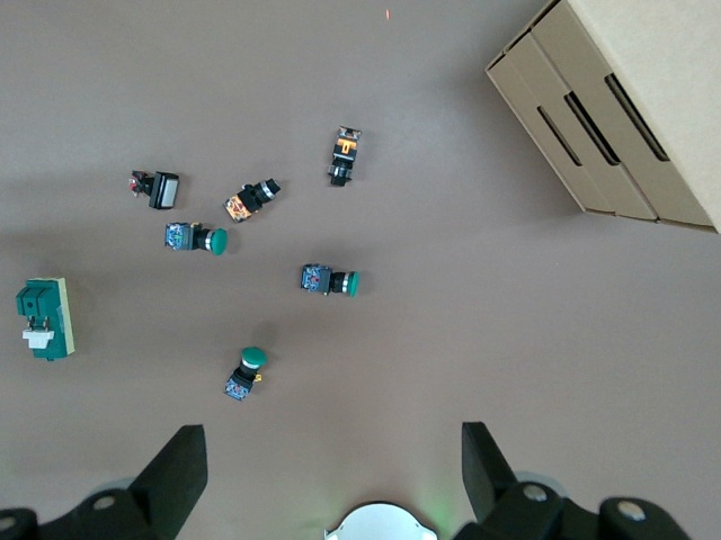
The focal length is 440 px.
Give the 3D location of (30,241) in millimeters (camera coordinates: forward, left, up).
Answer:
(639, 492, 45)

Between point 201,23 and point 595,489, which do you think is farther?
point 595,489

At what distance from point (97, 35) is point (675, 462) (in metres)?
1.06

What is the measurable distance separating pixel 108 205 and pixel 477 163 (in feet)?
1.73

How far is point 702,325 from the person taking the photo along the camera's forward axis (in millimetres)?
639

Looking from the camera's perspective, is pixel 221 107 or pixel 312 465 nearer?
pixel 221 107

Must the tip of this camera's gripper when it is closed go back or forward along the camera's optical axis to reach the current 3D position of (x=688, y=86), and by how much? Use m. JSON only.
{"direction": "forward", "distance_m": 0.178}

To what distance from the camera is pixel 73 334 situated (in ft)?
2.19

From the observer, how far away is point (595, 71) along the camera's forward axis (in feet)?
1.19

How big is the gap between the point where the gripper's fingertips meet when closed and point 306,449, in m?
0.59

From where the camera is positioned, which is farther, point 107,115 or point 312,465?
point 312,465

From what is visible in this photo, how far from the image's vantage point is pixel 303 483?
0.71 m

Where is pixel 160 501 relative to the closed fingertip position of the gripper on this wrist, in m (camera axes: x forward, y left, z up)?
(-0.048, 0.044, -0.002)

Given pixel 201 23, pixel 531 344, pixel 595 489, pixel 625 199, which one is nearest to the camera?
pixel 625 199

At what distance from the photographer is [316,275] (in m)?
0.61

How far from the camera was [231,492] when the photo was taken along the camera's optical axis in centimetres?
72.0

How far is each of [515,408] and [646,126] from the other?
0.46m

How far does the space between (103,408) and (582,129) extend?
0.78m

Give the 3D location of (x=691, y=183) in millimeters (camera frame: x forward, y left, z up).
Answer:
(358, -272, 73)

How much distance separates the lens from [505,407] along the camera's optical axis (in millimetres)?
676

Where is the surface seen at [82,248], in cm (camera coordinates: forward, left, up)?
(64.0, 41.5, 3.5)

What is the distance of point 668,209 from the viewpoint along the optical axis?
41.1 cm

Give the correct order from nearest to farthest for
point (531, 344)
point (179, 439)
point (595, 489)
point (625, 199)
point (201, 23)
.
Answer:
point (179, 439)
point (625, 199)
point (201, 23)
point (531, 344)
point (595, 489)

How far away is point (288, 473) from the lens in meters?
0.71

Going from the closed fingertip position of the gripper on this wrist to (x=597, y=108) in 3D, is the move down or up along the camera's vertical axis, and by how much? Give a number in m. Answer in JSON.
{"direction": "up", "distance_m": 0.211}

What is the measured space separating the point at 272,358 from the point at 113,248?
0.936 ft

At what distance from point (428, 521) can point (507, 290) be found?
0.41 m
